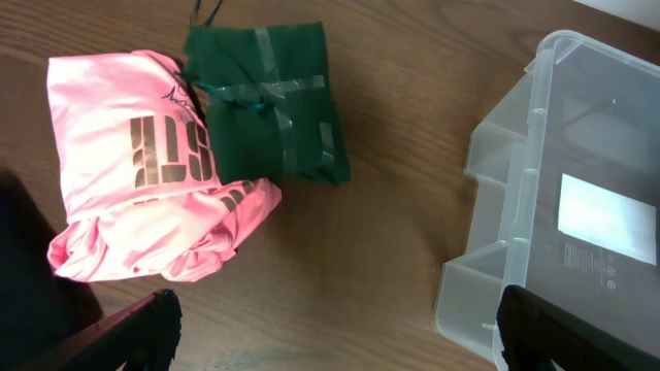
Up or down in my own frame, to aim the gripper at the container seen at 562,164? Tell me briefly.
It's down in the gripper's frame.
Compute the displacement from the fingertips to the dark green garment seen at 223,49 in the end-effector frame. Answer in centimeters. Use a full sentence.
Move 10.1 cm to the left, 5.0 cm up and 26.0 cm forward.
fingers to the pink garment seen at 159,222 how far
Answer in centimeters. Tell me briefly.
Estimated at 22.1 cm.
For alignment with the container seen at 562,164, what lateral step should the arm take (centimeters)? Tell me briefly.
From here, 26.7 cm to the right.
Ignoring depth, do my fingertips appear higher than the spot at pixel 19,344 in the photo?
Yes.
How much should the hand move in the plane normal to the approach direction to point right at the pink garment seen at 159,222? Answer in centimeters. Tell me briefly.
Shift 13.9 cm to the left and 7.2 cm down.
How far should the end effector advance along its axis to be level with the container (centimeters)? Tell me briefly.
Approx. 28.9 cm.
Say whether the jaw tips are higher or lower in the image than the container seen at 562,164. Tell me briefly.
In the image, the jaw tips appear lower than the container seen at 562,164.
